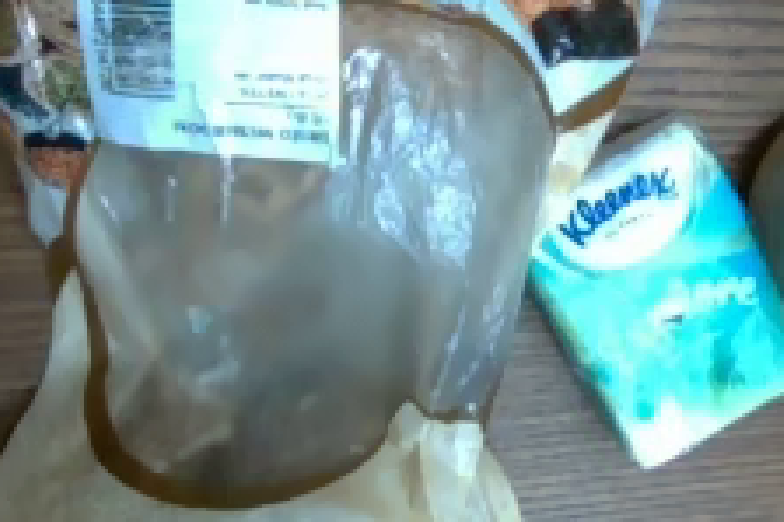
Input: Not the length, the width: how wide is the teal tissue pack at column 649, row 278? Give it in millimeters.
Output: 53
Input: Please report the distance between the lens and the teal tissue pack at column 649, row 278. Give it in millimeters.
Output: 275
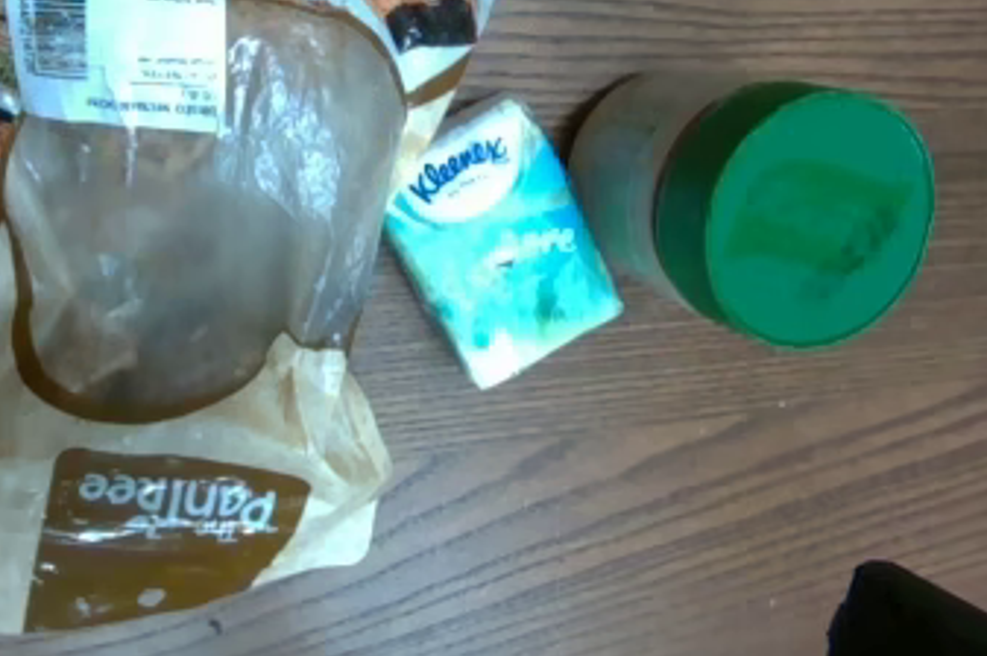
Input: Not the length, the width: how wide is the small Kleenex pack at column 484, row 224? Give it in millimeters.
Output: 52
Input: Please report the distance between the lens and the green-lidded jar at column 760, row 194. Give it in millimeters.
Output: 230
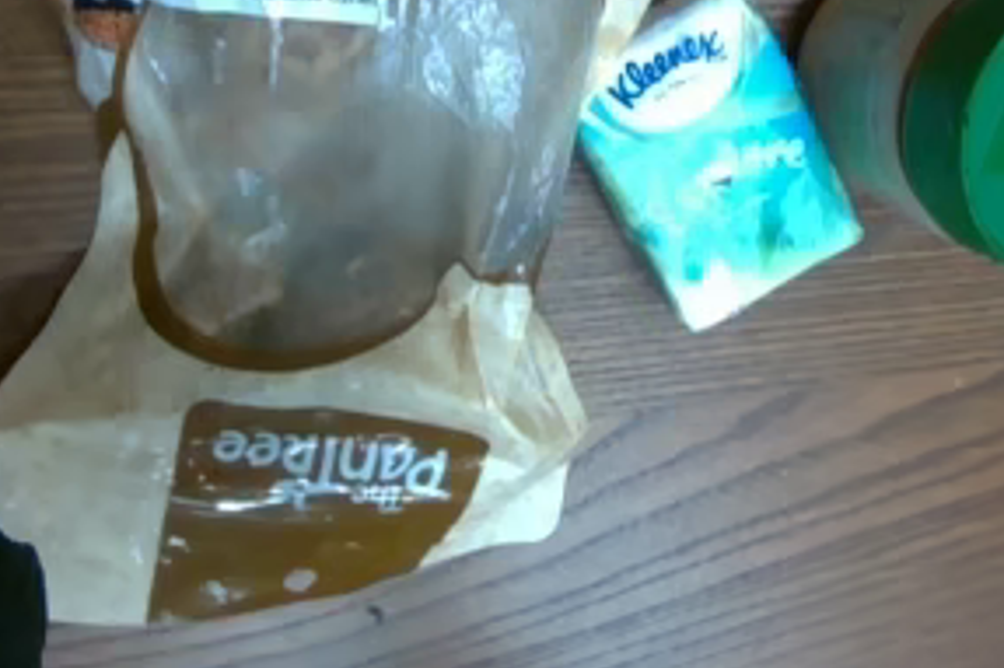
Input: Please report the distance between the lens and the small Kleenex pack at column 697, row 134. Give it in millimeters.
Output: 275
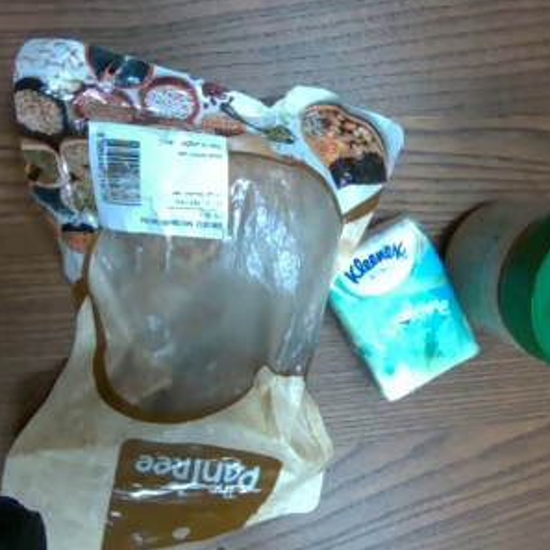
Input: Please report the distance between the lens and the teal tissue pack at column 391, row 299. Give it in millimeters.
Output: 275
